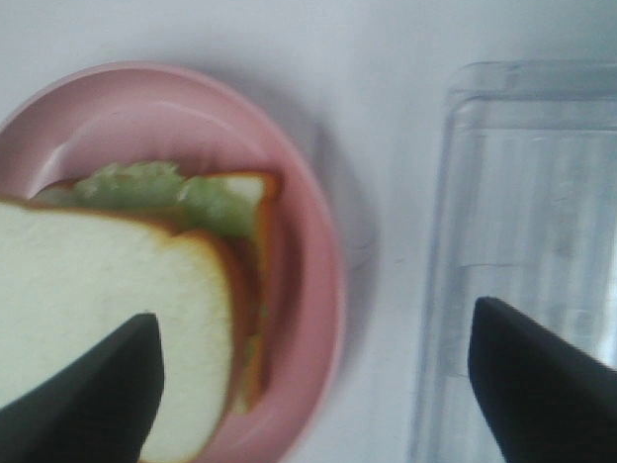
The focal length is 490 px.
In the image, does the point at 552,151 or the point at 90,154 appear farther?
the point at 90,154

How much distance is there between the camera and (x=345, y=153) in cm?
22.7

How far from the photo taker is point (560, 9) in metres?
0.198

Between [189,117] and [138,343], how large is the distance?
0.500 feet

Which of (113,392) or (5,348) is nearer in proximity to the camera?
(113,392)

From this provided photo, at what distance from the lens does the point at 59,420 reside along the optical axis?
0.076 meters

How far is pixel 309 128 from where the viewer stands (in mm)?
230

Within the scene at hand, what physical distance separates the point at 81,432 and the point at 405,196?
0.168m

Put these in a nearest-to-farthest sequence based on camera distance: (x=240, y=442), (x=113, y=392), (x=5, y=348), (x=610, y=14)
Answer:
(x=113, y=392), (x=610, y=14), (x=5, y=348), (x=240, y=442)

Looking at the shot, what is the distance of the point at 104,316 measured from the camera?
0.670 feet

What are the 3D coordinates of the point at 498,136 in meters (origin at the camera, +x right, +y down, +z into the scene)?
(0.081, -0.040, 0.209)

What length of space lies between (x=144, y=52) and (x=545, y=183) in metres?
0.198

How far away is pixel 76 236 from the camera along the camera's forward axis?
20.2cm

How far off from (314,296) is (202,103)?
0.338 ft

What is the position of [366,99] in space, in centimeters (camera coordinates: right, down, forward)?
(2.6, -6.0, 22.1)

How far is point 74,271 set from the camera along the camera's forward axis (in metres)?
0.204

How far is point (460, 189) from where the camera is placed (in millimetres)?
216

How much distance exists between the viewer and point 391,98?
219 mm

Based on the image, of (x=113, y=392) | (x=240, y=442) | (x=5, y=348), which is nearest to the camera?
(x=113, y=392)

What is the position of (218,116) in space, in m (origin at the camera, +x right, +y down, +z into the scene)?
(-0.042, -0.054, 0.228)

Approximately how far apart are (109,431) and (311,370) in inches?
5.48

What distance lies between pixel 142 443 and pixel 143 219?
0.108 metres
